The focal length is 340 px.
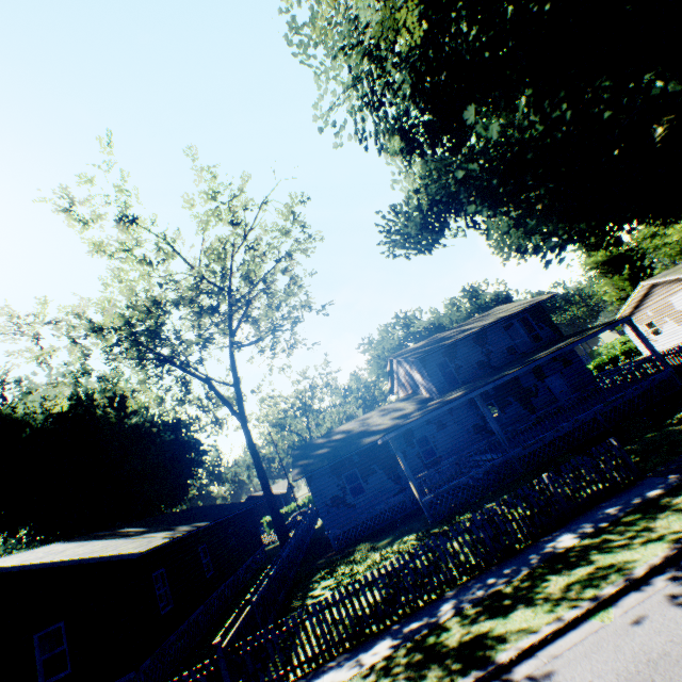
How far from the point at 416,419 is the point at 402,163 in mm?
16866

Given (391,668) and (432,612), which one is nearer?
(391,668)

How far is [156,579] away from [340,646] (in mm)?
17865

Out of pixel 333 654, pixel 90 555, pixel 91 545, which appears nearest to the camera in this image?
pixel 333 654

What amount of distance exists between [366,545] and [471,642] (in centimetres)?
1205

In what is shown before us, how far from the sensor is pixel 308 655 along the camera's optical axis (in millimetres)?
8617

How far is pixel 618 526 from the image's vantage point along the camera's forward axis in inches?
314

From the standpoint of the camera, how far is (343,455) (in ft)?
66.1

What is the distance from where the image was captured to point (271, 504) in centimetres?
2761

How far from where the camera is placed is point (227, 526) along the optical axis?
79.7 feet

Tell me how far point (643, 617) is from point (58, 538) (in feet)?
158

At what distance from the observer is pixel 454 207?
1748 centimetres

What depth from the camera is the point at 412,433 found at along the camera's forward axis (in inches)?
859

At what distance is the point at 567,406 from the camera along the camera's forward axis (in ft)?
73.8

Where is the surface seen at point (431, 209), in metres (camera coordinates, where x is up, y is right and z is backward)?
(8.65, 5.92, -22.41)

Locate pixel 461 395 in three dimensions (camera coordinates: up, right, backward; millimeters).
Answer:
(-2814, 6201, -17484)

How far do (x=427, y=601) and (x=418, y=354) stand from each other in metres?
15.7

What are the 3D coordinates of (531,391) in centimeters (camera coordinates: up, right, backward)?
(-337, 1268, -2273)

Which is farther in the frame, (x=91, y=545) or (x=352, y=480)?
(x=352, y=480)

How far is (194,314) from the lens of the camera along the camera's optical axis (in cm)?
2869

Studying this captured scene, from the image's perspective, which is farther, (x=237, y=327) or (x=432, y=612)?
(x=237, y=327)

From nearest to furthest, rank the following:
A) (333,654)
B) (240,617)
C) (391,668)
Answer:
(391,668) → (333,654) → (240,617)

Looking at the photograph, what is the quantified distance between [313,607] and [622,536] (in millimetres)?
7583
